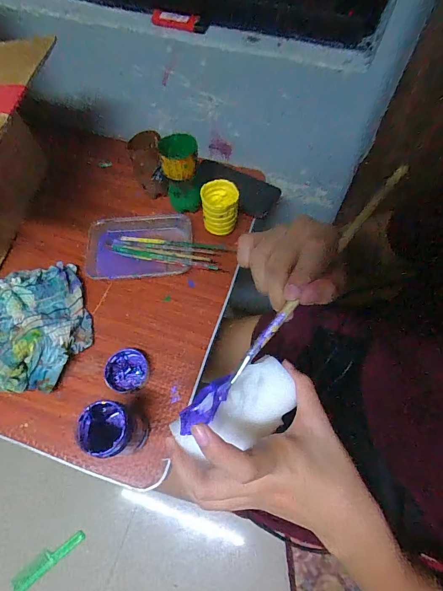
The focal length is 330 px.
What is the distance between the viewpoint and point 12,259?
53.0 centimetres

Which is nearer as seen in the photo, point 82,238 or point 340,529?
point 340,529

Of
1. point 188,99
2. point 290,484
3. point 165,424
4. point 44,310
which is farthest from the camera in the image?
point 188,99

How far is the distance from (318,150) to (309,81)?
12.0 cm

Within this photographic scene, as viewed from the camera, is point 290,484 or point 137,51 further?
point 137,51

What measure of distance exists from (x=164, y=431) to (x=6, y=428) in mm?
206

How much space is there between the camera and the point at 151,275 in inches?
19.52

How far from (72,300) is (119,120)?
0.339 metres

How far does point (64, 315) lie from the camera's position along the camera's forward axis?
1.571ft

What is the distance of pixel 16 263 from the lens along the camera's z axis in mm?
532

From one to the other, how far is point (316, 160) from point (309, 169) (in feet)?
0.064

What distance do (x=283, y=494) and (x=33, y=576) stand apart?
103.3cm

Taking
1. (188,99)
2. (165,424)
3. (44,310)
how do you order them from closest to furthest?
(165,424) < (44,310) < (188,99)

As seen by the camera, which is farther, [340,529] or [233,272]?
[233,272]

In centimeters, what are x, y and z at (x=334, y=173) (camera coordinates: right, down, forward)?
(19.8, -21.3, 57.7)

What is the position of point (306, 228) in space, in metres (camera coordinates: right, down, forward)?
(0.064, -0.051, 0.248)

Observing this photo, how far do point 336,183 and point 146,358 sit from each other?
442 mm

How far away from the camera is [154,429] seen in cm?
42.9

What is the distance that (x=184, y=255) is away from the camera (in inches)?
19.48

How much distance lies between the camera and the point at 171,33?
446 mm

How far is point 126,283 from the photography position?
0.515 m

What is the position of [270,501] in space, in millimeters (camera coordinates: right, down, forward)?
(34, 143, 229)

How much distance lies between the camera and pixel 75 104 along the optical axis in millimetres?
588
